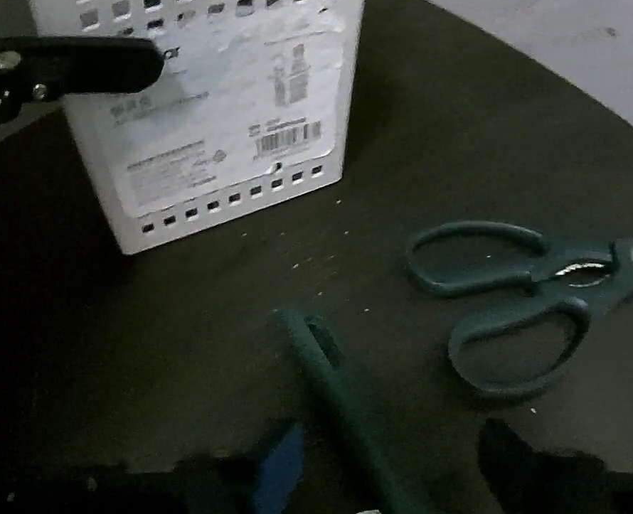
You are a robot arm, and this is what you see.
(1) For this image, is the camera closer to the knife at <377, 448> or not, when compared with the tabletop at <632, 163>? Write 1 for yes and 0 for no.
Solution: 1
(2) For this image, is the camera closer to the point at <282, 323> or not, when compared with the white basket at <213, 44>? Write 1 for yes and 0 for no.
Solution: 0
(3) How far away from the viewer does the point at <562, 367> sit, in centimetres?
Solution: ~18 centimetres.
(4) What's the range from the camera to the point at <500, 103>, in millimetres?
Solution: ~290 millimetres.
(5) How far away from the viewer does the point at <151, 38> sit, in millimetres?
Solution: ~146 millimetres.
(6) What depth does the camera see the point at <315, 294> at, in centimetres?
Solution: ~21 centimetres.
